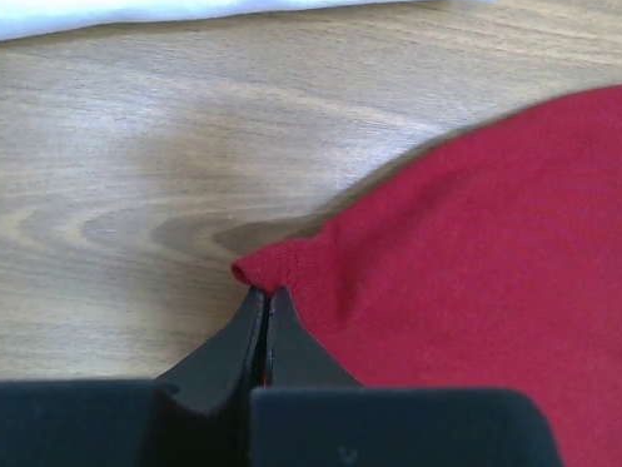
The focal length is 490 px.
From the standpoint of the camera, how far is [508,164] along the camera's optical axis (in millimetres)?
210

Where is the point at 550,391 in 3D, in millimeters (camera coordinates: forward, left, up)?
(239, -115, -76)

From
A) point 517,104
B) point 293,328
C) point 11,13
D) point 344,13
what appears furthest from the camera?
point 517,104

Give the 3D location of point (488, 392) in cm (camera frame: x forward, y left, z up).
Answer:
(3.4, -1.2, -1.1)

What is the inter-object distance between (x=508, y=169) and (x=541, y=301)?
65 millimetres

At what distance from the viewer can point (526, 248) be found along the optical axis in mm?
221

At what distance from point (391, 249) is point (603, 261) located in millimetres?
111

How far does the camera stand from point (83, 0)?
146 mm

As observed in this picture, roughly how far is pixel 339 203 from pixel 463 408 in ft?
0.56

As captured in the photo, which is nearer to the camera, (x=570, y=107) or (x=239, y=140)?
(x=239, y=140)

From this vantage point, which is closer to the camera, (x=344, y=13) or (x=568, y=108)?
(x=344, y=13)

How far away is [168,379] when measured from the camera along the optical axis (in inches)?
3.11

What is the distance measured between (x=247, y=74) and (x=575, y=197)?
0.506ft

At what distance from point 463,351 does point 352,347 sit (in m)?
0.05

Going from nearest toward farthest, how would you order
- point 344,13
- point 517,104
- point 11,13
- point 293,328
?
point 293,328 → point 11,13 → point 344,13 → point 517,104

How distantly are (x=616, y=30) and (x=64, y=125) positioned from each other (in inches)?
9.36

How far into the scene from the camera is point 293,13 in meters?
0.19

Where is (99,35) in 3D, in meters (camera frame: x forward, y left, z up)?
(0.172, 0.076, 0.071)

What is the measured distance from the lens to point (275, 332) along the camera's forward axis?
0.340 feet

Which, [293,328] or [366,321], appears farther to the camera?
[366,321]

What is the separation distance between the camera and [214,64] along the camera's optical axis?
18.3 centimetres

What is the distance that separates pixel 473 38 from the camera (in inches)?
8.17

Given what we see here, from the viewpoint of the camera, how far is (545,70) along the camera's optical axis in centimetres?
21.8
